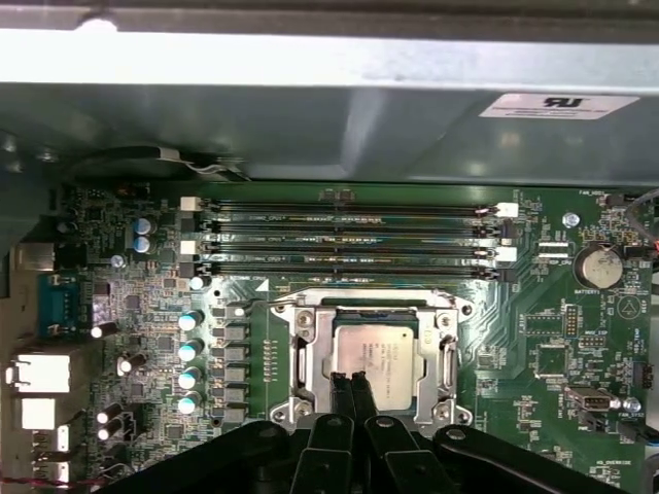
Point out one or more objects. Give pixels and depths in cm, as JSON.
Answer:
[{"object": "motherboard", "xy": [155, 269], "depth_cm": 20.9}, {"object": "socket", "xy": [373, 355], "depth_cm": 20.2}]

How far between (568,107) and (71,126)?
14.0 centimetres

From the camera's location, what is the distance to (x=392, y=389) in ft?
0.67

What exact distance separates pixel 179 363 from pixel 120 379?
1.26 inches

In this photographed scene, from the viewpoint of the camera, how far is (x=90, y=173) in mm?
170

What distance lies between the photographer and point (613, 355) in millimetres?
211

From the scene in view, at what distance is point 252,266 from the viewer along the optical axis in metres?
0.21

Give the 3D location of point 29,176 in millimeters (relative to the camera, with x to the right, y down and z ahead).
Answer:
(-112, -29, 151)

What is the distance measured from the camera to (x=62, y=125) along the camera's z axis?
0.12 metres

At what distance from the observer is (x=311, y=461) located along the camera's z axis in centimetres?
8.8

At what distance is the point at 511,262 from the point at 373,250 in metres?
0.07

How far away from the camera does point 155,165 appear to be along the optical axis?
0.18 meters

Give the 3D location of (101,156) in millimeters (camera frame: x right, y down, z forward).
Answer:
(-81, -35, 145)

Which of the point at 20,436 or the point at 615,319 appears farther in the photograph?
the point at 615,319

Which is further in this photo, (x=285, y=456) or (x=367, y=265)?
(x=367, y=265)

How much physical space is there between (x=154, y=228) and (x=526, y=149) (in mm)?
171

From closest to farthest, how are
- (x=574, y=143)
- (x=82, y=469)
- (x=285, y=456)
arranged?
(x=285, y=456) < (x=574, y=143) < (x=82, y=469)

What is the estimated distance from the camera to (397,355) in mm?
202
